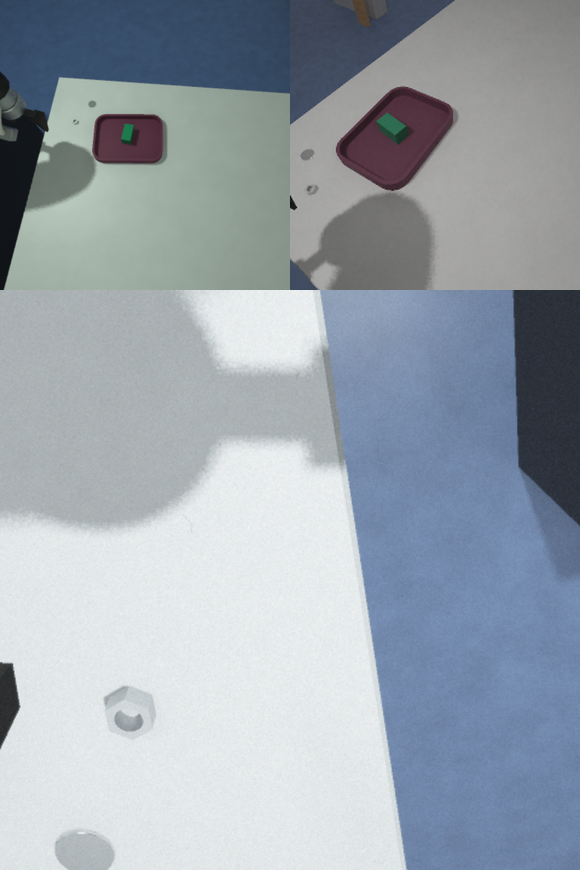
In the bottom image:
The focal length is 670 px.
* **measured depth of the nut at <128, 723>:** 0.246 m.
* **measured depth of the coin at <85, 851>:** 0.279 m.
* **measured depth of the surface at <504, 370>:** 0.831 m.
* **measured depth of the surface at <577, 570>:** 0.956 m.
